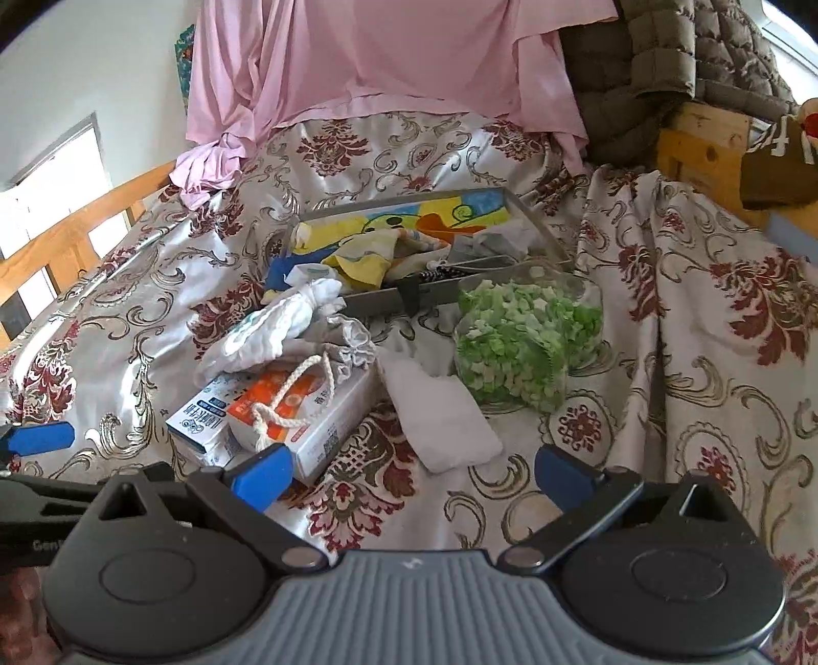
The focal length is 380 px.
[request] What width must the gripper clear to close on the white folded cloth? Give it in mm. Roughly is fine.
[reply] It's about 61 mm across.
[request] Looking at this photo, what's the depth of the orange-fronted box? Give it in mm. Roughly is fine.
[reply] I'd say 269 mm.
[request] The bright cartoon towel vs the bedspread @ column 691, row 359, which is nearer the lens?
[reply] I'd say the bedspread.
